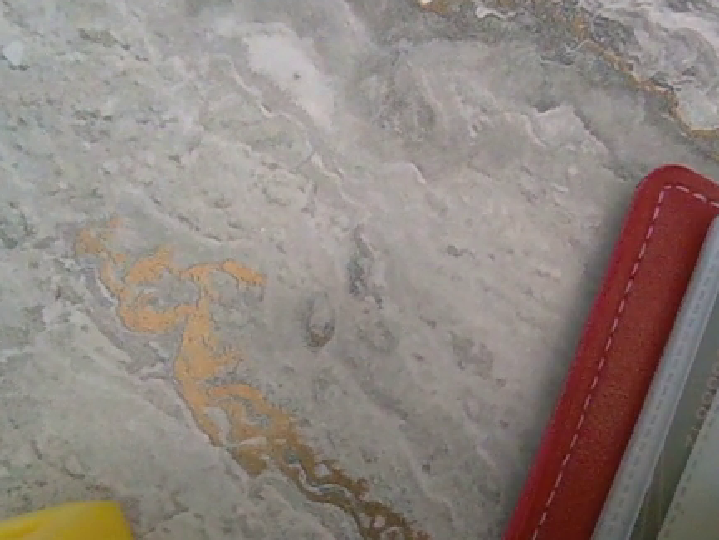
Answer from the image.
Q: How far is it from the spot at pixel (50, 40) over to the spot at pixel (714, 125) (meters)?
A: 0.103 m
Q: How far is it from the spot at pixel (699, 404) over to the spot at pixel (271, 439) (meters)?
A: 0.063 m
Q: How far is it from the spot at pixel (586, 414) over to the spot at pixel (261, 482) (meters)?
A: 0.049 m
Q: depth from camera for the spot at pixel (271, 439)
Answer in meters.
A: 0.098 m
